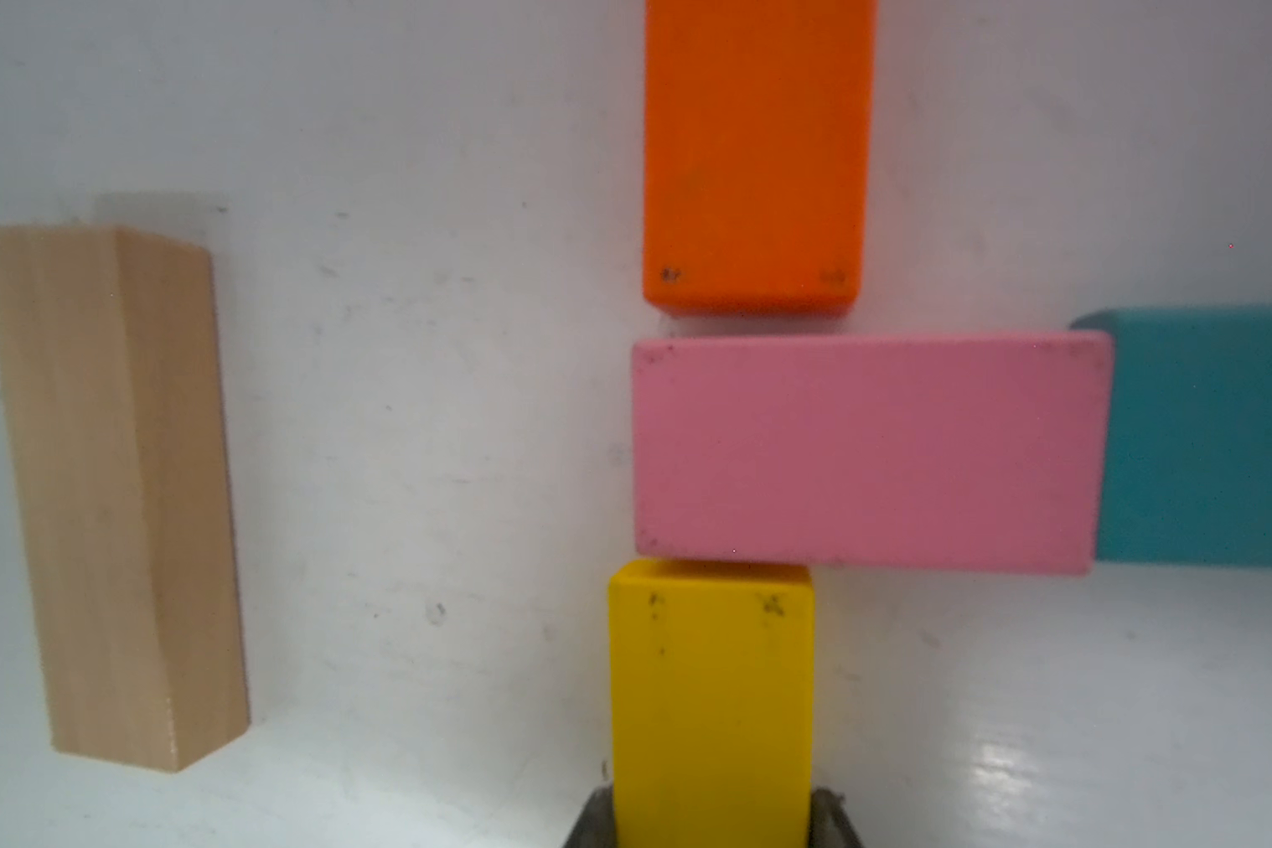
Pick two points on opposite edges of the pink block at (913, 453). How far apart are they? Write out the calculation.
Physical size ~ 5.9 cm
Opposite edges: (633, 453), (1104, 453)
Size in the image = 1104 - 633 = 471 px
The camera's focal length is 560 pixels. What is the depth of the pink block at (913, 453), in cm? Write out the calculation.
Depth = focal length * physical size / size in the image = 560 * 5.9 / 471 = 7.0 cm
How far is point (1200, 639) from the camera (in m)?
0.080
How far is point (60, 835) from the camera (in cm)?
11.8
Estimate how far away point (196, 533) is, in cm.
9.7
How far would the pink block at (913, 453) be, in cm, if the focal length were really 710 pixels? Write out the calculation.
Depth = focal length * physical size / size in the image = 710 * 5.9 / 471 = 8.9 cm
